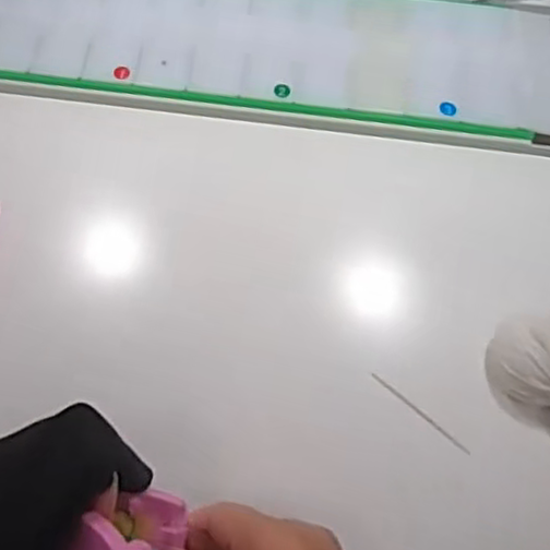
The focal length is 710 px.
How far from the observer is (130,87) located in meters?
0.484

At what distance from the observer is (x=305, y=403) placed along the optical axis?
82.7cm

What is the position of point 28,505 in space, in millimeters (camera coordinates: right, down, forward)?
(-94, 85, 285)

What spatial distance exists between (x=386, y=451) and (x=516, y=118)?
43.6 centimetres

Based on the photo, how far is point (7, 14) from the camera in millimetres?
487

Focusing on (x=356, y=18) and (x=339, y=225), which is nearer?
(x=356, y=18)

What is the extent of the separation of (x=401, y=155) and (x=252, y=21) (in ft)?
1.008

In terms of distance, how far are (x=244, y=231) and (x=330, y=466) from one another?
0.851 feet

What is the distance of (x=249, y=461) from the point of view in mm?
818

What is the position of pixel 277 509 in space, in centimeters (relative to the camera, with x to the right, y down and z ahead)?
(-0.3, 23.2, 81.8)

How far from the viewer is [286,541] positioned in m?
0.326

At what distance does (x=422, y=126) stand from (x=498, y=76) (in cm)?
7.1

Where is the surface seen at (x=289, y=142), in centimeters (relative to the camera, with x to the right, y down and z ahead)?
(1.5, -14.2, 75.7)

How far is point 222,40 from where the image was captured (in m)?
0.502

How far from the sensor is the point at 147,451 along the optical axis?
2.557ft

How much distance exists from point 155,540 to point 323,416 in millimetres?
492

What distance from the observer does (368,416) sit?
2.734 feet

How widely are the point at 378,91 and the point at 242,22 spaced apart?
0.112 m

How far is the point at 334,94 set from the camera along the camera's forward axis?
496 millimetres
